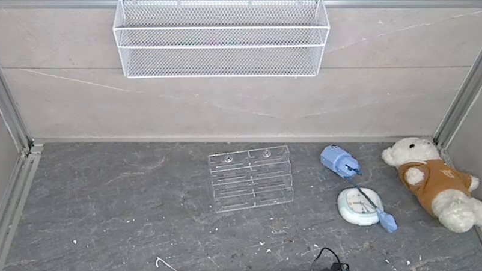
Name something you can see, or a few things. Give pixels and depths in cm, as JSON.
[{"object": "white wire mesh basket", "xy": [154, 44], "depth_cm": 95.6}, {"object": "clear acrylic organizer", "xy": [256, 177], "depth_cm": 110.1}, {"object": "white teddy bear brown shirt", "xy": [449, 194], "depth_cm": 101.1}, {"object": "blue plastic bottle", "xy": [341, 161], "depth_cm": 110.5}, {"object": "small blue brush", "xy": [387, 220], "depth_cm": 101.1}]
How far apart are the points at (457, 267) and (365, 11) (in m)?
0.61
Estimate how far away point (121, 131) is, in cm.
125.2
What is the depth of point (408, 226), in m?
1.06
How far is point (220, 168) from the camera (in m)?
1.08
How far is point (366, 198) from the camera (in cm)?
105.0
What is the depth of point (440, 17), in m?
0.99
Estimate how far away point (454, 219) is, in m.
0.93
